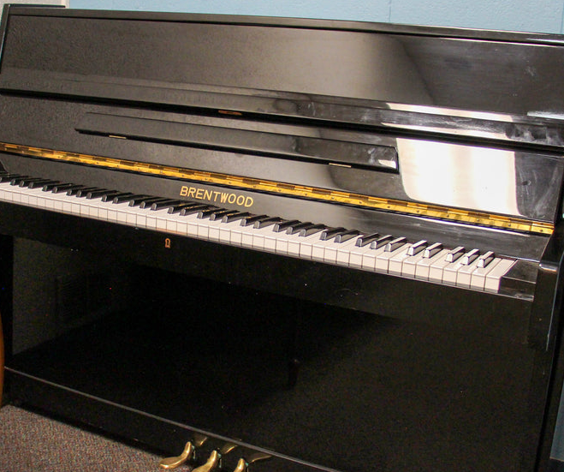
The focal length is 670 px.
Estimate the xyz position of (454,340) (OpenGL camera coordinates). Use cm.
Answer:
(38, -23, -149)

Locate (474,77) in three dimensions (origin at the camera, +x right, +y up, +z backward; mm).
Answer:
(416, 342, -1469)

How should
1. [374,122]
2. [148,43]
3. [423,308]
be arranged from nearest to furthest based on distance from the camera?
[423,308] < [374,122] < [148,43]

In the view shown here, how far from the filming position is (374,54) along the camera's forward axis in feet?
5.03

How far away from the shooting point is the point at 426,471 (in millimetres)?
1562

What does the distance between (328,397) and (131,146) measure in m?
0.79

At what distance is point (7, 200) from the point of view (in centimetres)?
156

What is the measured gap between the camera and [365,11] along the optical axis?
71.7 inches

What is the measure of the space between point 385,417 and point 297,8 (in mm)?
1127

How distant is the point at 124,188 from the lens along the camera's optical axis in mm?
1629

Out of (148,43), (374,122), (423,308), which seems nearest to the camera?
(423,308)

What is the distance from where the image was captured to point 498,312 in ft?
3.69

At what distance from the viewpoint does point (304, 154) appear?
4.90ft

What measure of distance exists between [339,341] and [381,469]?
0.33 m

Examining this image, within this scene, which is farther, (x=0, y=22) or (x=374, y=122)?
(x=0, y=22)

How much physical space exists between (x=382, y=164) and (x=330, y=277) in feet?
1.04

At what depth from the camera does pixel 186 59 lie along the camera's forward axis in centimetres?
170

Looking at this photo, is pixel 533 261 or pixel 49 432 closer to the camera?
pixel 533 261

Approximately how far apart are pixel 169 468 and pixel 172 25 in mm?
1121

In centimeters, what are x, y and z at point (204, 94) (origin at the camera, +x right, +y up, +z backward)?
(-18, 34, -160)

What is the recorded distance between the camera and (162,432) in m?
1.77

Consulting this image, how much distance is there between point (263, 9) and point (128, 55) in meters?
0.42

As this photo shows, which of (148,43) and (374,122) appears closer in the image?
(374,122)
